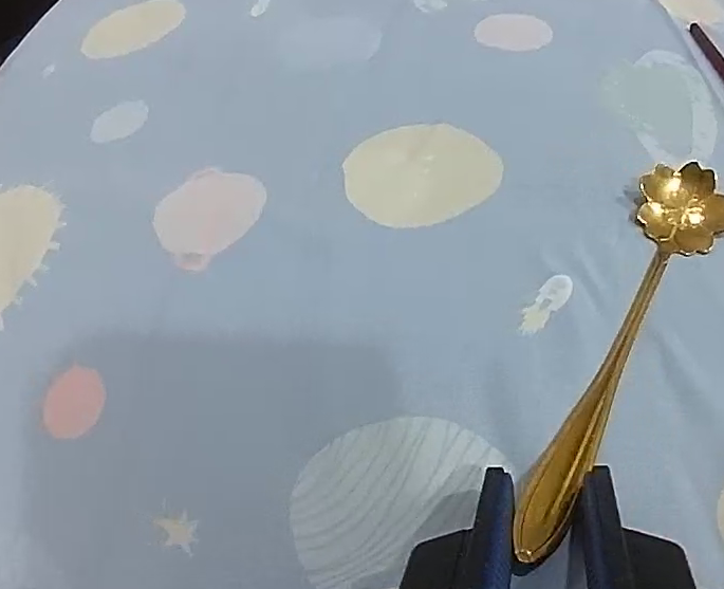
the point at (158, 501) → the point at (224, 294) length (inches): 2
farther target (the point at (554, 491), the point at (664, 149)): point at (664, 149)
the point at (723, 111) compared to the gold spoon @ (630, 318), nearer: gold spoon @ (630, 318)
